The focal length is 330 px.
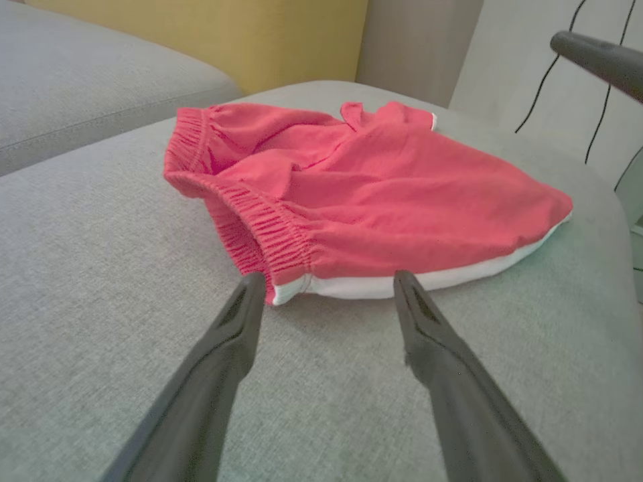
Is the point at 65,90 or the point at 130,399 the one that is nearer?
the point at 130,399

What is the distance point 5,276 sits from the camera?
166 mm

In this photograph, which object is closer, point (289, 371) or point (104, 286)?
point (289, 371)

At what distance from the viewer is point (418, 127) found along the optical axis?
254mm

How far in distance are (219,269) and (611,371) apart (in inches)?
9.38

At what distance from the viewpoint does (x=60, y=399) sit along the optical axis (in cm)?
12.3

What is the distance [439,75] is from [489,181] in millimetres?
680

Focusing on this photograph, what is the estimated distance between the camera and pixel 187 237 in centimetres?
19.8

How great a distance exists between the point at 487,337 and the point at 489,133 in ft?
1.148

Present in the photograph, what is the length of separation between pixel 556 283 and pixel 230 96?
22.54 inches

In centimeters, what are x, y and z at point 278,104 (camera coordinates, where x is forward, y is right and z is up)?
(41.3, -5.2, 16.8)

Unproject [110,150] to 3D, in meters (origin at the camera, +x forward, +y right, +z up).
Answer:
(0.289, -0.184, 0.079)

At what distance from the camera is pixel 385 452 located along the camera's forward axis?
4.95 inches

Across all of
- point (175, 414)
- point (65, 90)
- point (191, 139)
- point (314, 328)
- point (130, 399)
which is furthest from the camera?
point (65, 90)

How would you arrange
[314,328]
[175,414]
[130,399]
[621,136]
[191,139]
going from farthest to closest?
[621,136] → [191,139] → [314,328] → [130,399] → [175,414]

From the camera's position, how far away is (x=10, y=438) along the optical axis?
0.365 feet

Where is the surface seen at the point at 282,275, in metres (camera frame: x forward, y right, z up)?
(0.130, -0.015, -0.014)

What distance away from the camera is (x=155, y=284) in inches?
6.68

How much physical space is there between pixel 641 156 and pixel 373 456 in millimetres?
1005

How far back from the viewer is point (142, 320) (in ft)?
0.501

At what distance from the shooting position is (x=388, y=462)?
12.3cm

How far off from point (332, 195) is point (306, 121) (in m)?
0.099

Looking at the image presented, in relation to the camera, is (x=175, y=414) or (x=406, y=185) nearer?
(x=175, y=414)
